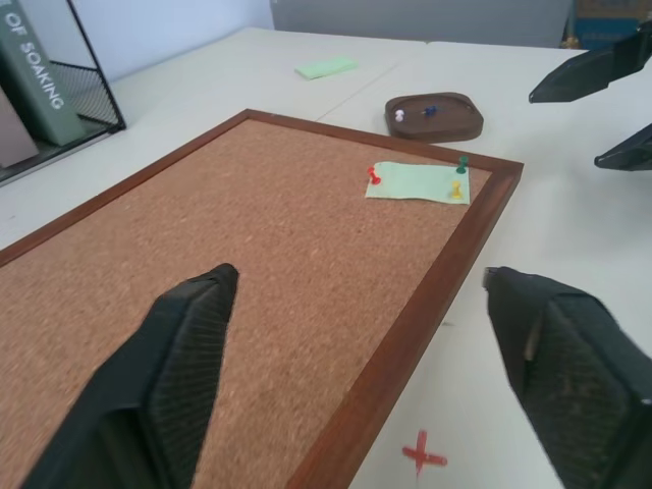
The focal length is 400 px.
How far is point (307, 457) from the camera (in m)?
0.161
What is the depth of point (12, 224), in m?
0.342
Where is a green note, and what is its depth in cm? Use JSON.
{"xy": [429, 182], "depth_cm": 30.3}
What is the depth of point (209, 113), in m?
0.490
